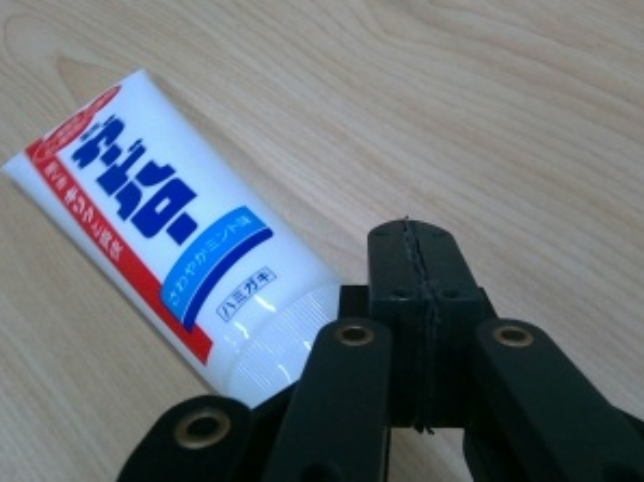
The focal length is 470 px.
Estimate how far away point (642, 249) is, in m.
0.14
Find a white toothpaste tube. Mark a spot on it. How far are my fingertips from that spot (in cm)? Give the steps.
Where the fingertips would meet: at (403, 256), depth ~ 11.2 cm
White toothpaste tube: at (124, 173), depth ~ 14.0 cm
Forward = object depth - fingertip depth = 14.0 - 11.2 = 2.8 cm
Right of the fingertips ~ -8.1 cm
Down from the fingertips ~ -2.3 cm
Straight-line distance = sqrt(forward**2 + right**2 + down**2) = sqrt(2.8**2 + (-8.1)**2 + (-2.3)**2) = 8.9 cm
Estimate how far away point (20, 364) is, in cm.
14.0
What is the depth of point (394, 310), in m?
0.08
